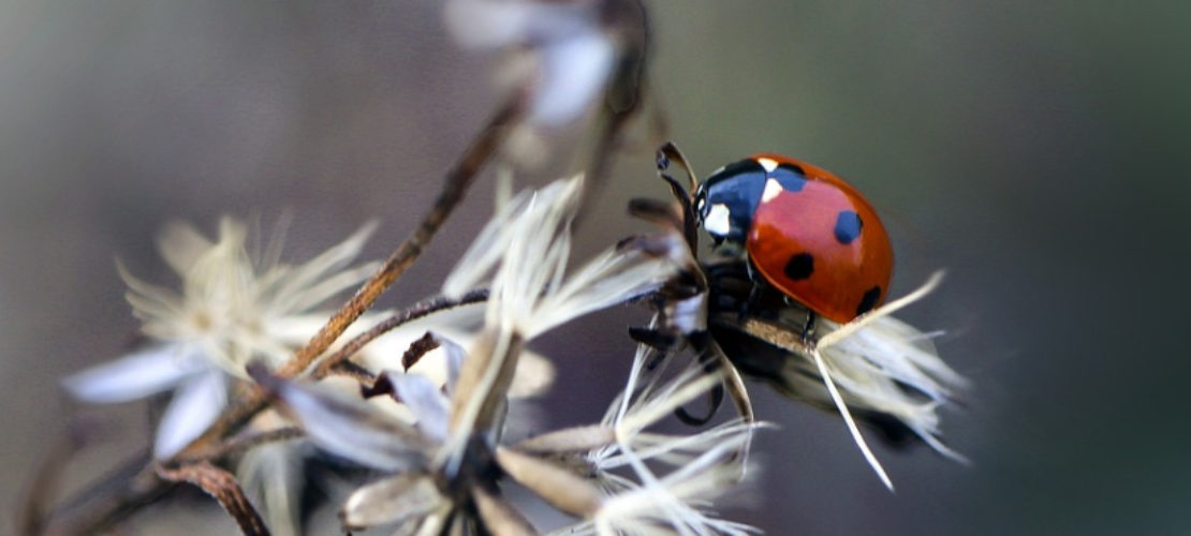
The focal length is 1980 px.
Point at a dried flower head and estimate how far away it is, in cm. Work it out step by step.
Location: (215, 323)
Opposite edges: (90, 401), (375, 225)
Span in the image = √((375 − 90)² + (401 − 225)²) = 335 px
Physical span ≈ 1.1 cm
Depth = focal length × physical span / span in the image = 1980 × 1.1 / 335 = 6.5 cm
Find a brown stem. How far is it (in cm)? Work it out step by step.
Location: (382, 272)
Opposite edges: (193, 455), (522, 101)
Span in the image = √((522 − 193)² + (455 − 101)²) = 483 px
Physical span ≈ 1.3 cm
Depth = focal length × physical span / span in the image = 1980 × 1.3 / 483 = 5.3 cm
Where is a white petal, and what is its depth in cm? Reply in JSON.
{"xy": [350, 427], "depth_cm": 5.1}
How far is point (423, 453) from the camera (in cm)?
5.2
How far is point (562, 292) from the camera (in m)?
0.056
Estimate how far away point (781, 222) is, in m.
0.064
